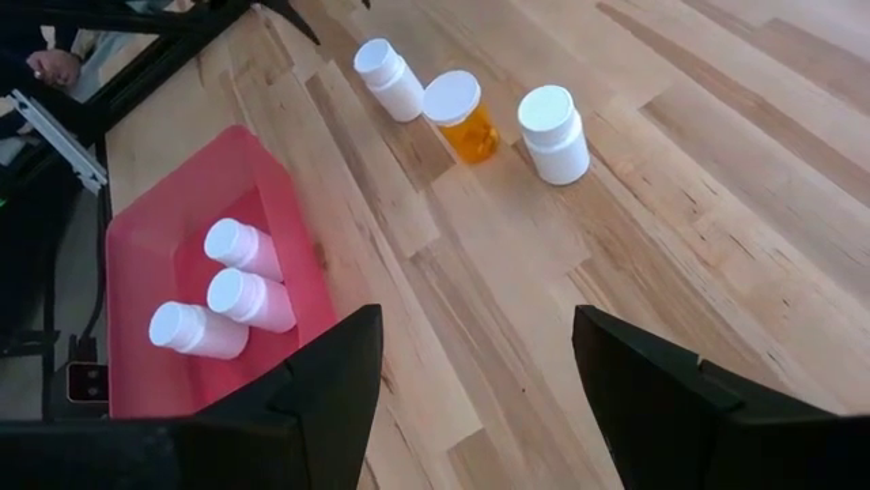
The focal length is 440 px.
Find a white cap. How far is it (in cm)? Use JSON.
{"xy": [451, 100], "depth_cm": 32.4}
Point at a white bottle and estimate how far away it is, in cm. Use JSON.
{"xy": [394, 86], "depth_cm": 38.2}
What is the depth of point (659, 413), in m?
0.071
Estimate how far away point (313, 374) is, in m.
0.070
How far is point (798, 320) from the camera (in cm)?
24.9
